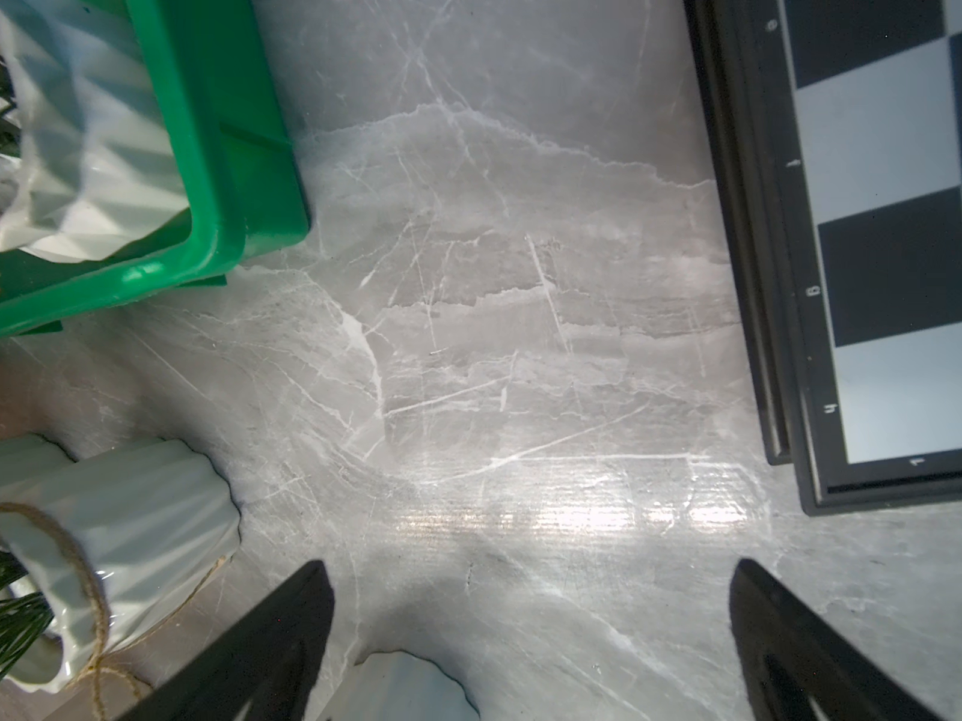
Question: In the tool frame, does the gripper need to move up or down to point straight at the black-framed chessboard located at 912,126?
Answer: Up.

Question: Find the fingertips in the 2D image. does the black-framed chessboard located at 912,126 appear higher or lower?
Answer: Higher.

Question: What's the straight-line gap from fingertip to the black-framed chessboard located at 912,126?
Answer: Approximately 5.9 inches.

